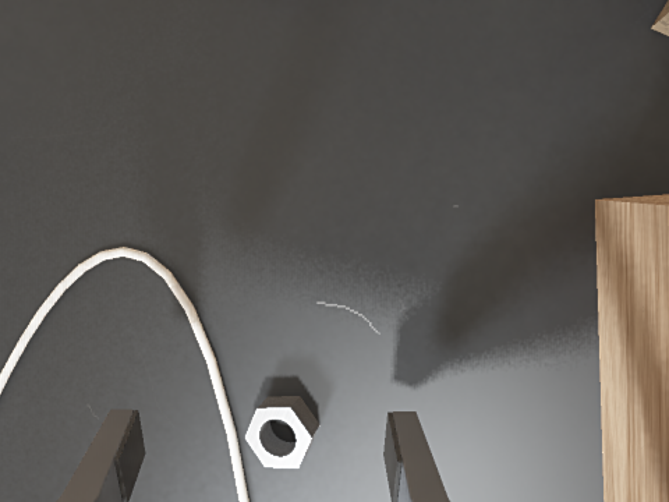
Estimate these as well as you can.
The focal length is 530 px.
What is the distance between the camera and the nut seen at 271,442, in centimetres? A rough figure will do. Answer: 17 centimetres
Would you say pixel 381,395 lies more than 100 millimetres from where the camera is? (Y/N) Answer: Y
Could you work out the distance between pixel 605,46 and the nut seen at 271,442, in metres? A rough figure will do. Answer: 0.15 metres
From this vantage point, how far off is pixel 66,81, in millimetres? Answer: 180 millimetres
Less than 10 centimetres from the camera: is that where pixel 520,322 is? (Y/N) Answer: N
